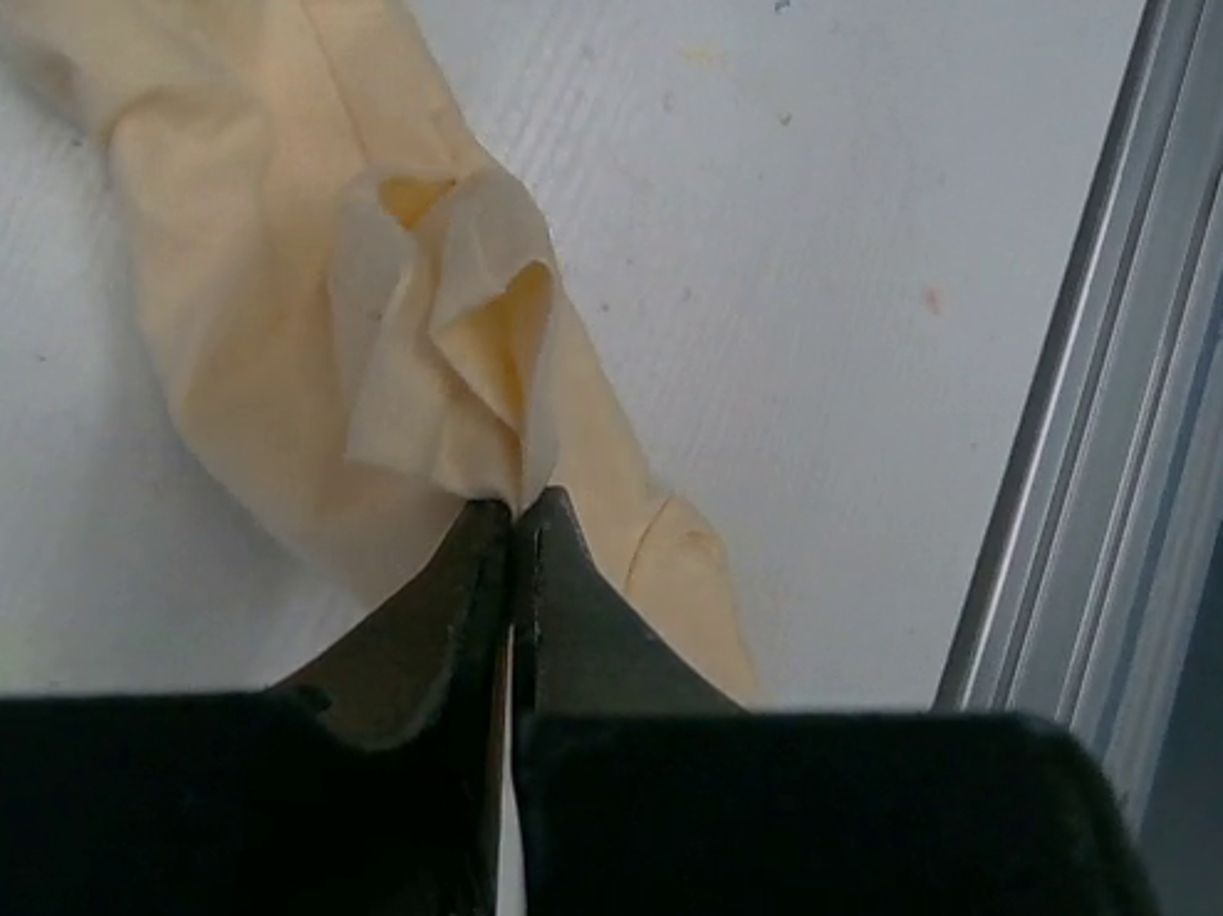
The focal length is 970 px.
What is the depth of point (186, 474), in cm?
20.3
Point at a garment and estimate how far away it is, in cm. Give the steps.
Position in the image: (303, 332)
Endpoints: (148, 342), (485, 154)
Size in pixels = sqrt((485 - 148)**2 + (342 - 154)**2) = 386 px
True size ~ 8.0 cm
Distance = focal length * true size / size in pixels = 970 * 8.0 / 386 = 20.1 cm
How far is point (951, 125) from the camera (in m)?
0.284
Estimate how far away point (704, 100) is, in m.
0.251
